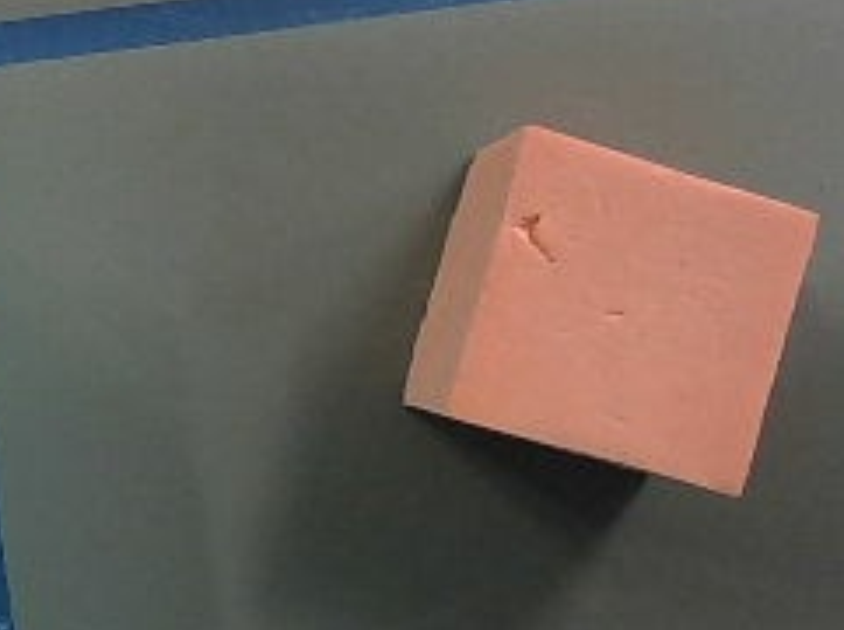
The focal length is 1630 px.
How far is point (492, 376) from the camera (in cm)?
32.5
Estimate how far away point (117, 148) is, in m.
0.377
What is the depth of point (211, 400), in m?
0.379
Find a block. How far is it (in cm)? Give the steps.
Position in the image: (607, 313)
Opposite edges: (571, 448), (652, 162)
Size in the image = sqrt((652 - 571)^2 + (448 - 162)^2) = 297 px
Real size: about 6.0 cm
Distance from the camera = focal length * real size / size in the image = 1630 * 6.0 / 297 = 32.9 cm
